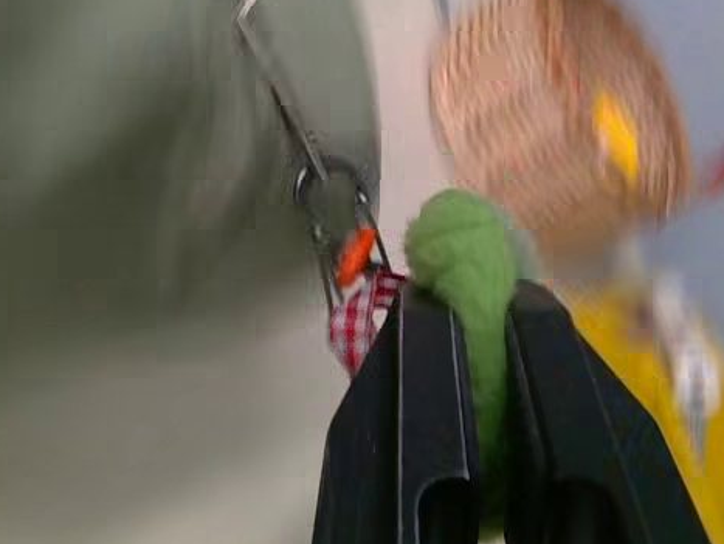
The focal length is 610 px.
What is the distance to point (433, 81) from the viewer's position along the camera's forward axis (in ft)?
1.20

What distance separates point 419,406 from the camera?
64 mm

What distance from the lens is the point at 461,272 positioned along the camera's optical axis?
80 millimetres

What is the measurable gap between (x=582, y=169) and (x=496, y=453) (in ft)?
1.03

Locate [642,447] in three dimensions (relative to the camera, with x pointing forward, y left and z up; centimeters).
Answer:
(6.3, -2.9, -1.8)

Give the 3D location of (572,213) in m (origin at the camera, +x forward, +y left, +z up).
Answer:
(0.389, -0.137, 0.038)

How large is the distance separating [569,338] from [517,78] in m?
0.29

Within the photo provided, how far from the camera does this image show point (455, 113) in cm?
36.0

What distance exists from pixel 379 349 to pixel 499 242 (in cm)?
2.4

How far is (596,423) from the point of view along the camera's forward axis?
64 mm

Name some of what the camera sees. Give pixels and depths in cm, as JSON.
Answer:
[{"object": "keychain", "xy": [464, 264], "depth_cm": 8.1}]

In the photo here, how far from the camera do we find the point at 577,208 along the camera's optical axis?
385 millimetres

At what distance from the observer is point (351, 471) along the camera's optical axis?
6.2 centimetres

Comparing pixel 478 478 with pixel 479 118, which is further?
pixel 479 118

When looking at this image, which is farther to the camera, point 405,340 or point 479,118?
point 479,118

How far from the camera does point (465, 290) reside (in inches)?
3.07

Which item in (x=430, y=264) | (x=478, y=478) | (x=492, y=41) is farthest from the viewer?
(x=492, y=41)

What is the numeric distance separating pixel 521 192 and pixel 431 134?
0.215 feet
